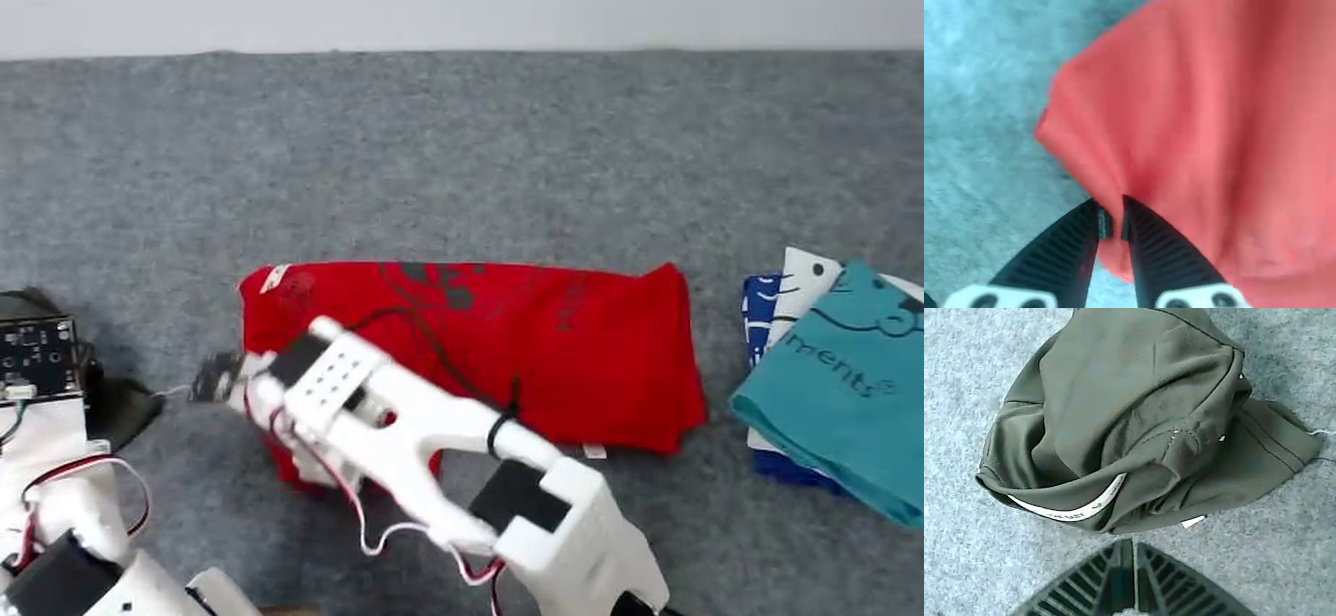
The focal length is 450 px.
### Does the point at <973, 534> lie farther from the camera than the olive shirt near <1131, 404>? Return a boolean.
True

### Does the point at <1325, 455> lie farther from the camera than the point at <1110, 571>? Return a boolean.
True

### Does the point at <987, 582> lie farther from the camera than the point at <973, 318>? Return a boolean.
False

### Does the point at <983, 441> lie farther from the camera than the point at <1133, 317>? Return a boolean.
True

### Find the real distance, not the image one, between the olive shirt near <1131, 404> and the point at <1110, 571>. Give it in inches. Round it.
4 inches

